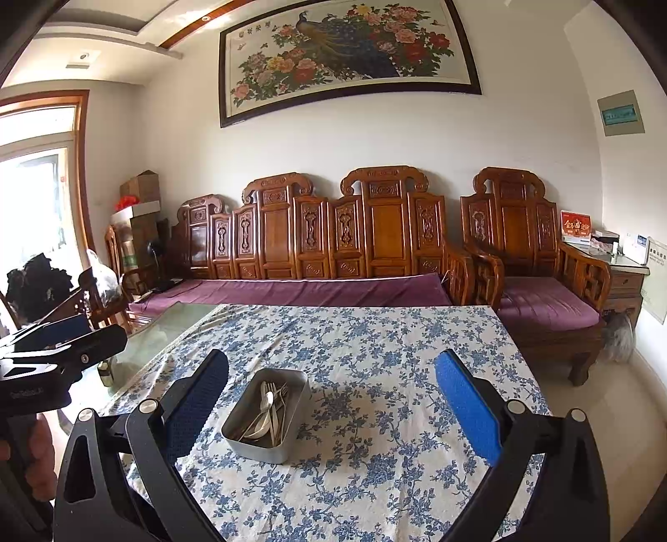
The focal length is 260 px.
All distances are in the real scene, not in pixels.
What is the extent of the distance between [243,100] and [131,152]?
1532 millimetres

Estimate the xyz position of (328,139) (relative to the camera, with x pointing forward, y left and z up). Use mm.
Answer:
(1438, 23, 891)

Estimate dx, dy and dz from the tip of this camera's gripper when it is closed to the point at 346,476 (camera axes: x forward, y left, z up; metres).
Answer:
(0.195, -0.022, -0.276)

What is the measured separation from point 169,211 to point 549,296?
2796 millimetres

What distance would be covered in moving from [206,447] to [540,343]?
3.826 ft

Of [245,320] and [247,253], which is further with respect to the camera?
[247,253]

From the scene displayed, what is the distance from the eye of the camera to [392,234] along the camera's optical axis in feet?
4.729

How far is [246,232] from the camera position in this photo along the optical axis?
1696 millimetres

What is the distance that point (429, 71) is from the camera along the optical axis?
3.585 ft

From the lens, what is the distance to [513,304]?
903 millimetres

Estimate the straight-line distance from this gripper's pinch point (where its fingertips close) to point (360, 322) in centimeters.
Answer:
68.7

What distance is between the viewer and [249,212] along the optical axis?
167.1 centimetres

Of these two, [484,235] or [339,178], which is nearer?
[484,235]

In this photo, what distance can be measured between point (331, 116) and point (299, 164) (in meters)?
0.381

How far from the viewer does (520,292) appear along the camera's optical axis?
1.007m

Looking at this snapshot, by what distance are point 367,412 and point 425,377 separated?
16.3 cm

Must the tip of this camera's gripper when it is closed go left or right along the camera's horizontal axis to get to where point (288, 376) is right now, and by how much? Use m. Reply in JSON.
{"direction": "left", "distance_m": 0.097}

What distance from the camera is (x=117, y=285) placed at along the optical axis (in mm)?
1490

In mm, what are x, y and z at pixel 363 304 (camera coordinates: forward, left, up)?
(1155, -142, -106)

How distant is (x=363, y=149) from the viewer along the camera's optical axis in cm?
141.1

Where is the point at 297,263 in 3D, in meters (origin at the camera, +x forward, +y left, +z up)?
(1.614, 0.215, 0.112)

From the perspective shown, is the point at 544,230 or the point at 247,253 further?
the point at 247,253

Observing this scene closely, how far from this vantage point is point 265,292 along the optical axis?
1.422 metres

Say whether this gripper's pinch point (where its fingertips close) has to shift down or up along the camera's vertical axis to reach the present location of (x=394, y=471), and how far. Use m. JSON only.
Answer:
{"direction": "down", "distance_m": 0.270}

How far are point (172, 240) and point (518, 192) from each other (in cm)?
260.7
